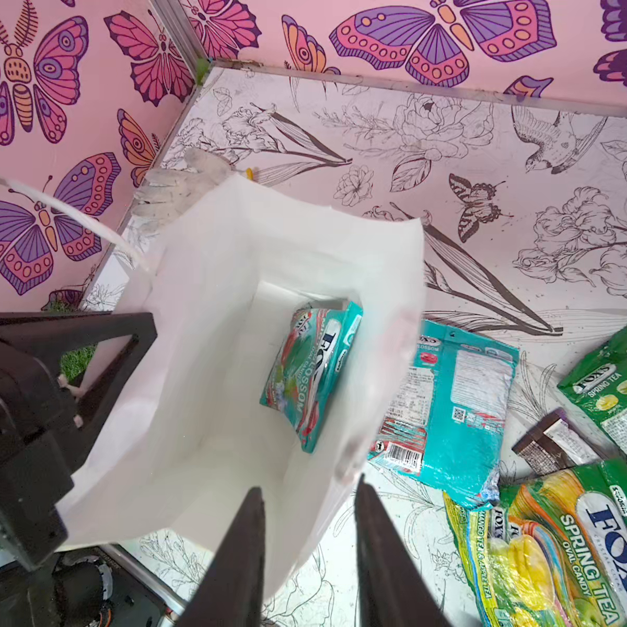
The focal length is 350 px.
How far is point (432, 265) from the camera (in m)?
0.452
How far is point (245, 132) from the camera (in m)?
0.603
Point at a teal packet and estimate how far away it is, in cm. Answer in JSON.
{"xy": [443, 425], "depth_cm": 36.1}
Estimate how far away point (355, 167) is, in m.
0.524
